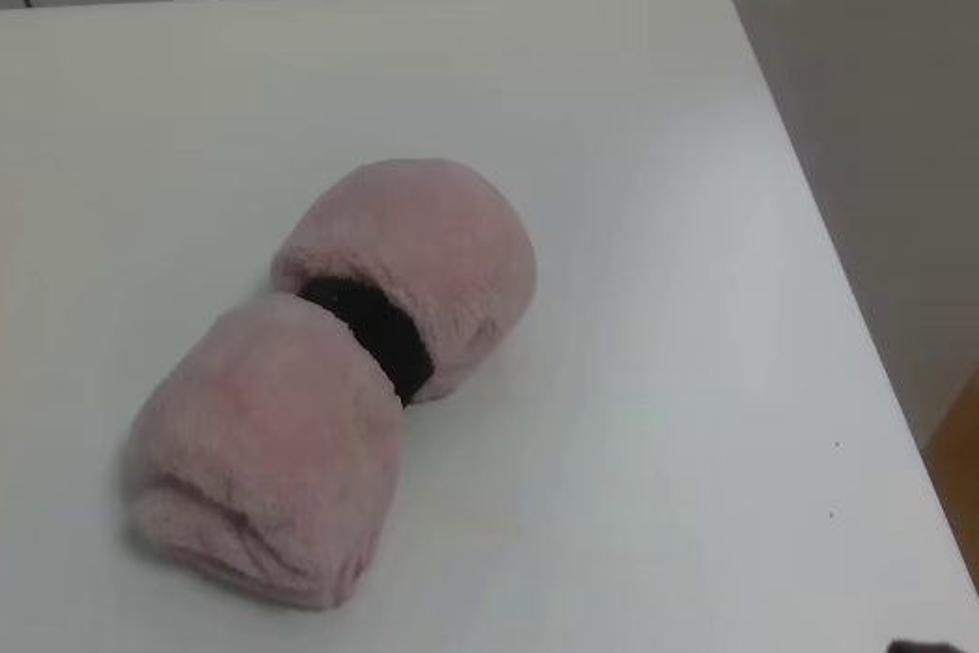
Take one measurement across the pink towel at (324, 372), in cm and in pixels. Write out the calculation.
True size ~ 17.8 cm
Edge pixels: (204, 571), (452, 163)
Apparent size = sqrt((452 - 204)**2 + (571 - 163)**2) = 477 px
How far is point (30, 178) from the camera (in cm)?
54.1
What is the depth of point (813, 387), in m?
0.453
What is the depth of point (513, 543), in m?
0.416
